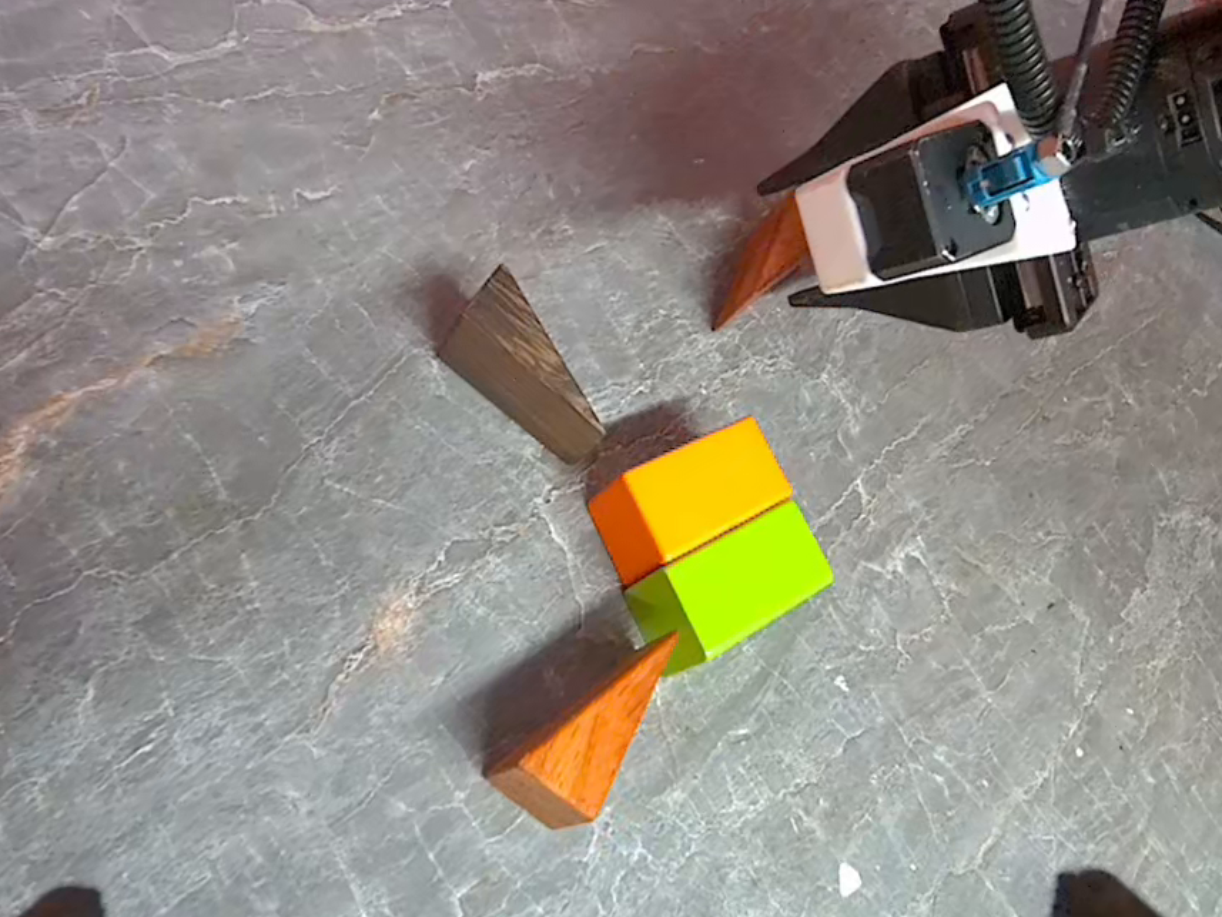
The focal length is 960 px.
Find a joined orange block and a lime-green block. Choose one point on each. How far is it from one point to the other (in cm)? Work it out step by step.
Joined orange block: at (680, 499), depth ≈ 31.1 cm
Lime-green block: at (719, 593), depth ≈ 30.3 cm
Difference in the image plane ≈ 2.9 cm
Depth difference = 31.1 - 30.3 = 0.8 cm
Total distance = √(difference in the image plane² + depth difference²) = √(2.9² + 0.8²) = 3.0 cm
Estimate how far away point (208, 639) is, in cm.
26.4
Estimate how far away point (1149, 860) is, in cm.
37.0
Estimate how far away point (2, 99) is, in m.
0.30
